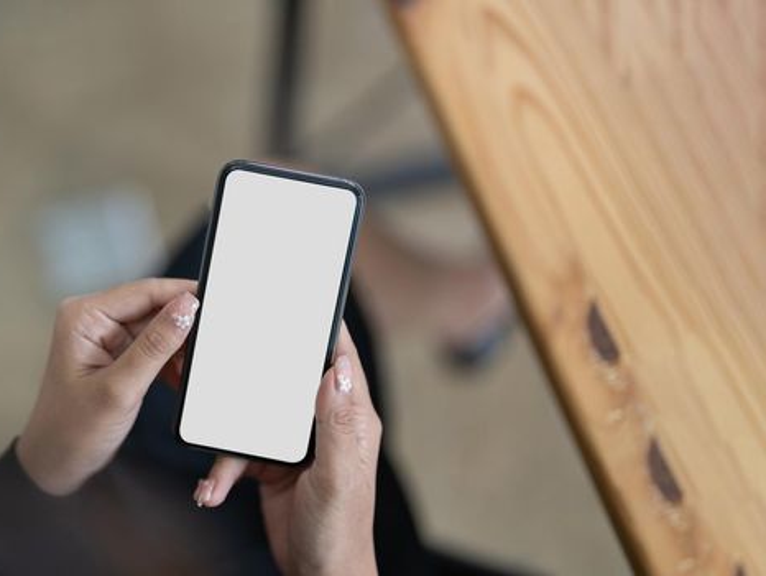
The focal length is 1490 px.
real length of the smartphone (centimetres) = 14.3
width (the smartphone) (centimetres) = 7.0
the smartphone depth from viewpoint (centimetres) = 73.7
